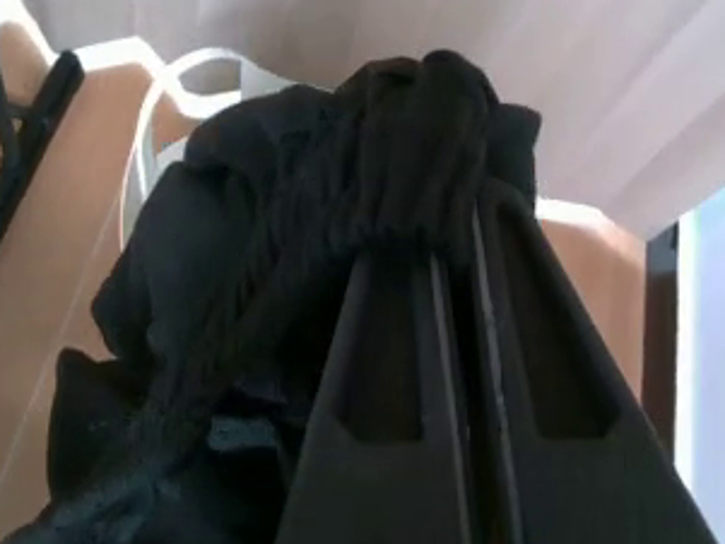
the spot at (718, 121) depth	104 cm
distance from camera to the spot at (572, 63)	101 cm
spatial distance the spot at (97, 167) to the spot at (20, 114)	13 cm
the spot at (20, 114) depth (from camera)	113 cm
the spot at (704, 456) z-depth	103 cm
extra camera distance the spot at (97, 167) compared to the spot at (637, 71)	16 cm
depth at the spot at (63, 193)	112 cm
